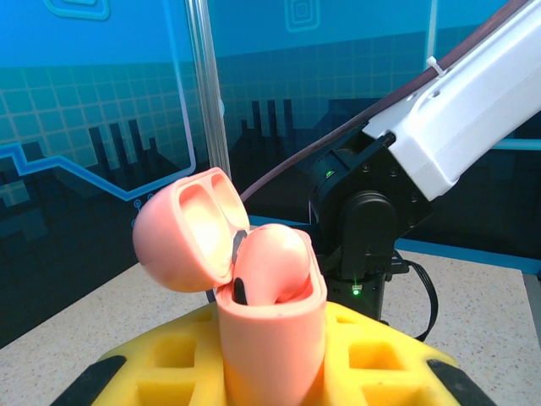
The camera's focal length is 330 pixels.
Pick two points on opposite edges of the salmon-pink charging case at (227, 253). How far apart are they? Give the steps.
Actual size ≈ 4.7 cm
Edges: (179, 180), (314, 387)
Size in the image = √((314 − 179)² + (387 − 180)²) = 247 px
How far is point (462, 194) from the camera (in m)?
0.632
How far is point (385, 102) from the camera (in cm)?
22.9
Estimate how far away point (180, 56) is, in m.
0.758
